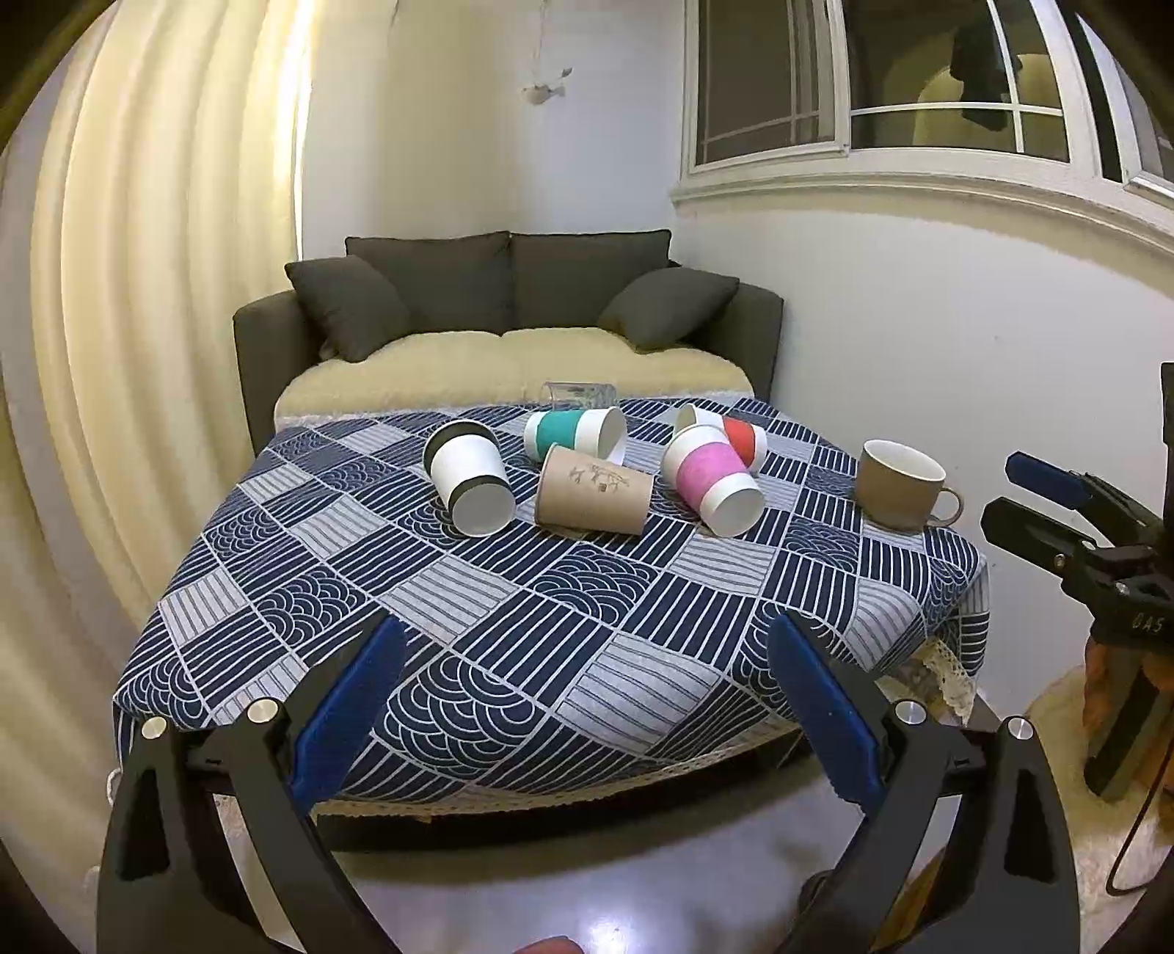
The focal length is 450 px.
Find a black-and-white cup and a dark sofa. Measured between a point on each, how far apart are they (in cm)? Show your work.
Black-and-white cup: pixel (470, 478), depth ≈ 34.8 cm
Dark sofa: pixel (507, 323), depth ≈ 136.5 cm
Offset across the image ≈ 54.9 cm
Depth offset = 136.5 - 34.8 = 101.7 cm
Distance = √(offset across the image² + depth offset²) = √(54.9² + 101.7²) = 115.6 cm
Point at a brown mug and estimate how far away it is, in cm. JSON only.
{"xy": [899, 485], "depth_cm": 36.7}
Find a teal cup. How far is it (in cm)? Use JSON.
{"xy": [573, 434], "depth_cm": 44.0}
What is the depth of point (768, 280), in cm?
106.7
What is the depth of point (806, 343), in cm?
98.5
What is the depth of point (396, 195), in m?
1.208
